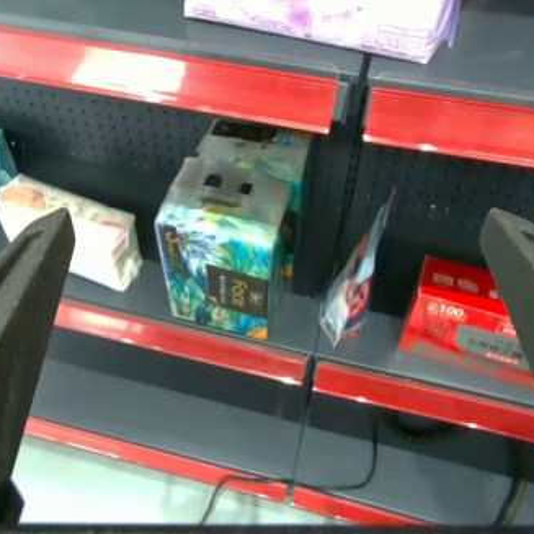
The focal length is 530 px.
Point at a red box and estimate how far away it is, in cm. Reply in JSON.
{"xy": [458, 320], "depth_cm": 60.6}
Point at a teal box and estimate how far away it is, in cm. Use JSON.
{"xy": [218, 222], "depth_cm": 56.2}
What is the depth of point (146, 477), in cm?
114.3
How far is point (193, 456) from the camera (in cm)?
99.1
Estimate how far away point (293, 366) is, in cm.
67.0
